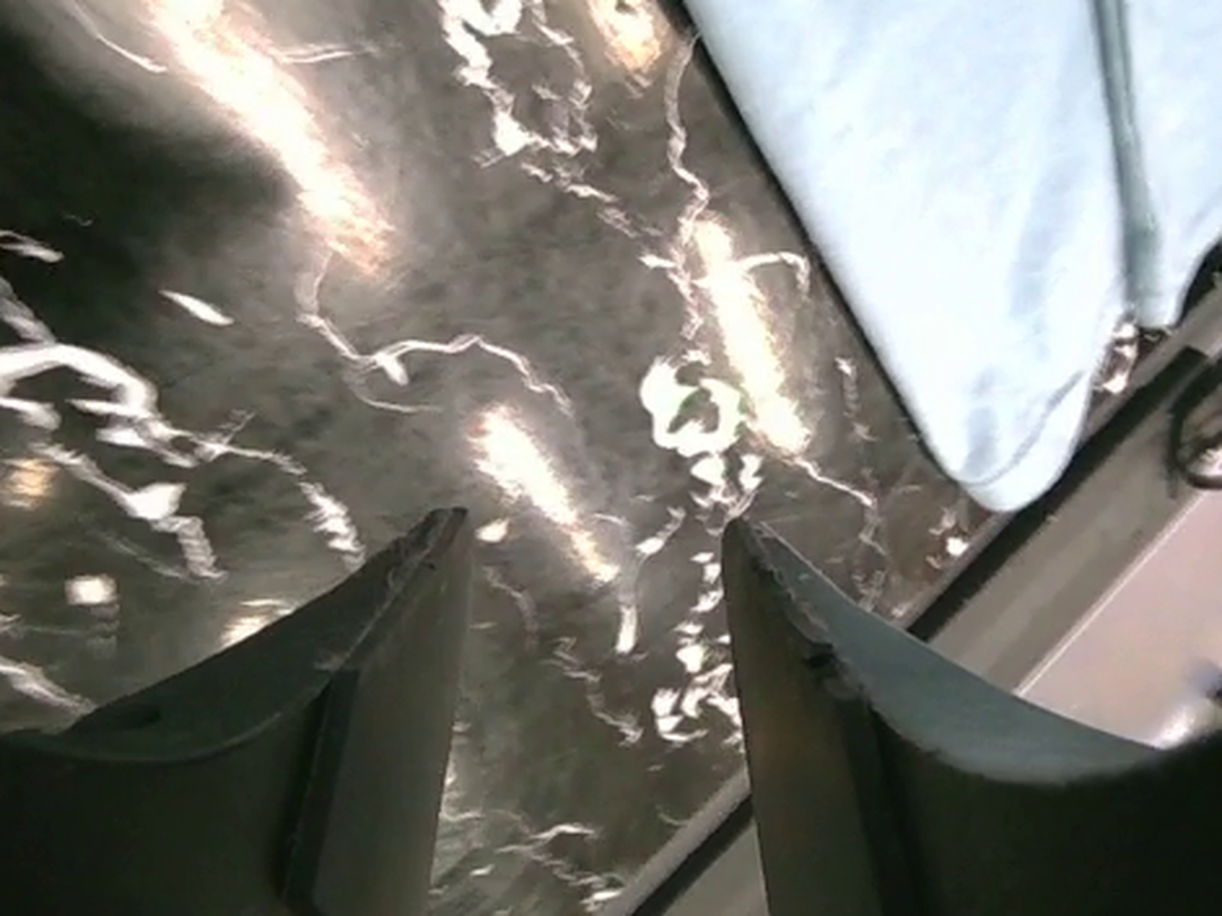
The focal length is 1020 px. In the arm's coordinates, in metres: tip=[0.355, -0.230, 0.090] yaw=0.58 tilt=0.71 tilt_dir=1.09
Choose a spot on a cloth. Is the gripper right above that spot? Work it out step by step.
Cloth: at (1015, 32)
Spot straight below the gripper: (367, 342)
Gap right in the picture ≈ 0.190 m
Gap up in the picture ≈ 0.042 m
Picture right, in the arm's axes = (cos(yaw), sin(yaw)) = (cos(0.58), sin(0.58)) = (0.836, 0.548)
Picture up, in the arm's axes = (-sin(yaw), cos(yaw)) = (-0.548, 0.836)
Move = gap right × picture right + gap up × picture up = 0.190 × (0.836, 0.548) + 0.042 × (-0.548, 0.836) = (0.136, 0.139) m
New position = tip + move = (0.355, -0.230) + (0.136, 0.139) = (0.491, -0.091) m
Distance to move = √(0.136² + 0.139²) = 0.194 m
Lined up (within 0.02 m)? 0.194 ≥ 0.02, so no
